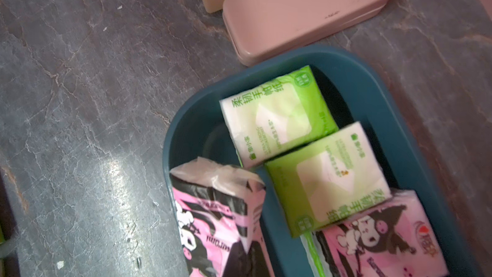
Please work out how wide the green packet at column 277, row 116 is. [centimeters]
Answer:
5
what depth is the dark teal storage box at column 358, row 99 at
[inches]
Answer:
7
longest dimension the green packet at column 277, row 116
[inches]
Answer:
3
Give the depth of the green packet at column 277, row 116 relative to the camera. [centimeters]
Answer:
15
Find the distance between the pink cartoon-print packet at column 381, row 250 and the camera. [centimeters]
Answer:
14
